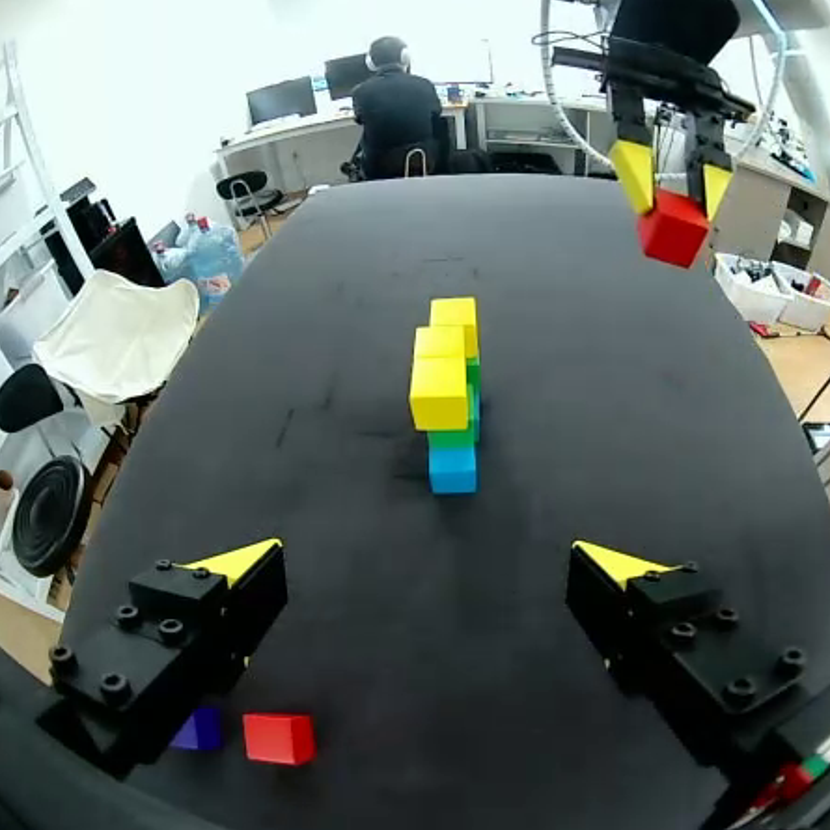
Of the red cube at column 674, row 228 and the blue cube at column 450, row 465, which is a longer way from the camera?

the blue cube

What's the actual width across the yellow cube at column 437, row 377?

3.1 centimetres

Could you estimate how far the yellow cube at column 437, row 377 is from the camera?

22.1 centimetres

